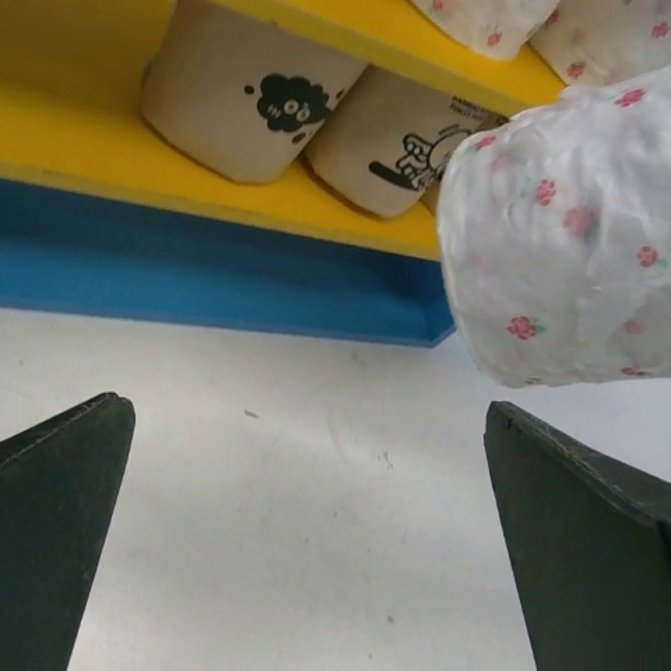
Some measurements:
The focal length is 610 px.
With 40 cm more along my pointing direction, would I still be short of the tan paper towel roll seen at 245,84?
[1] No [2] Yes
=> 1
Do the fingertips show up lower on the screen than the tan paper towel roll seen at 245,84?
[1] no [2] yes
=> 2
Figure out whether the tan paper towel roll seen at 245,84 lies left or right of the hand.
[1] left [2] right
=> 1
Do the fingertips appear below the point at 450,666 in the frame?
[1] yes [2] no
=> 2
